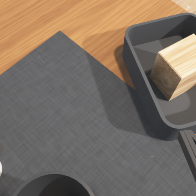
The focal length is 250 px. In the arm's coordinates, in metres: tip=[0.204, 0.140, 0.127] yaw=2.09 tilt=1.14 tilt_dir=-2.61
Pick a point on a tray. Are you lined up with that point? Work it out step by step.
Tray: pixel (193, 101)
Where the gripper would land if it went straight down: (94, 187)
Offset right in the image ≈ 0.138 m
Offset up in the image ≈ 0.103 m
Image right, in the arm's axes = (cos(yaw), sin(yaw)) = (cos(2.09), sin(2.09)) = (-0.496, 0.868)
Image up, in the arm's axes = (-sin(yaw), cos(yaw)) = (-0.868, -0.496)
Move = offset right * image right + offset up * image up = 0.138 * (-0.496, 0.868) + 0.103 * (-0.868, -0.496) = (-0.158, 0.069) m
Target = tip + move = (0.204, 0.140) + (-0.158, 0.069) = (0.046, 0.209) m
Length of the move = sqrt((-0.158)^2 + 0.069^2) = 0.172 m
Lined up (within 0.02 m)? 0.172 >= 0.02, so no
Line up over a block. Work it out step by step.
Block: pixel (181, 66)
Where the gripper would land if it went straight down: (94, 187)
Offset right in the image ≈ 0.108 m
Offset up in the image ≈ 0.121 m
Image right, in the arm's axes = (cos(yaw), sin(yaw)) = (cos(2.09), sin(2.09)) = (-0.496, 0.868)
Image up, in the arm's axes = (-sin(yaw), cos(yaw)) = (-0.868, -0.496)
Move = offset right * image right + offset up * image up = 0.108 * (-0.496, 0.868) + 0.121 * (-0.868, -0.496) = (-0.159, 0.034) m
Target = tip + move = (0.204, 0.140) + (-0.159, 0.034) = (0.045, 0.174) m
Length of the move = sqrt((-0.159)^2 + 0.034^2) = 0.163 m
Lined up to begin with (within 0.02 m)? 0.163 >= 0.02, so no
